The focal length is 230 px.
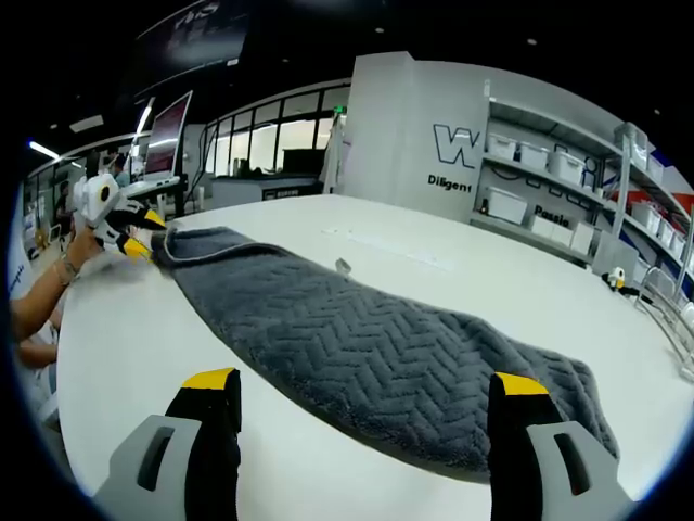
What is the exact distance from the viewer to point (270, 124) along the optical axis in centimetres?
386.0

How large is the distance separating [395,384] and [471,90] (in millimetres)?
2964

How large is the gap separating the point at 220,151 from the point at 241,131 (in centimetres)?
110.4

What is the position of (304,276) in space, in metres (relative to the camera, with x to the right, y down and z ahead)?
(-0.070, 0.007, 0.287)

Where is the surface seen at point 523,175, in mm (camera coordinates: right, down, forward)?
(1763, -1025, 1846)

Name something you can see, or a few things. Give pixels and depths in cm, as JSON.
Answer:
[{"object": "bench", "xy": [413, 255], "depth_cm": 44.0}, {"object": "towel", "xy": [368, 353], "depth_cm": 17.6}]

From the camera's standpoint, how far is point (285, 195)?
236.8cm

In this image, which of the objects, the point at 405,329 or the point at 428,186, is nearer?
the point at 405,329

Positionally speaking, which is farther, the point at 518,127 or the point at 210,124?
the point at 210,124

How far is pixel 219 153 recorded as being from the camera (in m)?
4.92

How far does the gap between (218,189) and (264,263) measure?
2862 mm

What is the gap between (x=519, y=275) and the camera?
426 mm

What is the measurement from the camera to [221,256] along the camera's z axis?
304 mm

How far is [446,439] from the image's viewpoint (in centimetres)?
10.7

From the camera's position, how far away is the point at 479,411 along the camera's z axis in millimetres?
125

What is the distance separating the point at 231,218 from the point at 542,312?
2.447 feet

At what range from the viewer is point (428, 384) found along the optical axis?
0.15 m

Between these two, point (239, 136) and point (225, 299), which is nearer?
point (225, 299)
